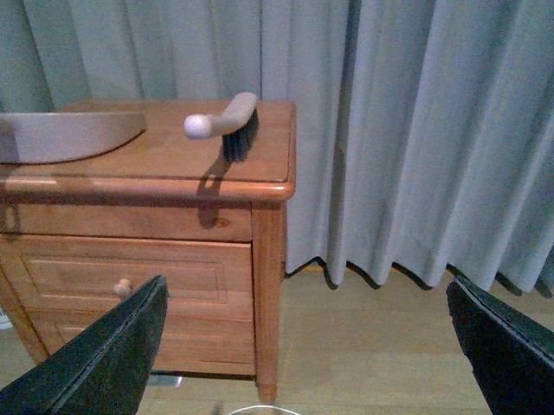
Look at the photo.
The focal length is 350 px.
Q: Tell me how far into the scene the spot at 482,217 sits, measured from the camera. Answer in millimetres.
A: ~902 mm
Q: Tell me how far into the scene the spot at 47,34 sits, measured from the camera. Answer in millimetres.
A: ~696 mm
Q: Tell me how far into the scene the spot at 380,371 sits, measured from the camera. Answer in millimetres.
A: ~783 mm
Q: Tell me how far into the scene the spot at 48,325 sits, measured from the camera. Answer in millimetres.
A: ~576 mm
Q: Tell me how far into the scene the spot at 414,396 sits, measured from the camera. Answer in millimetres.
A: ~728 mm
Q: Tell me how far into the scene the spot at 446,147 sits, measured from the camera. Answer in millimetres.
A: ~792 mm
Q: I'd like the distance from the camera to the spot at 338,277. Answer in millimetres.
A: ~960 mm
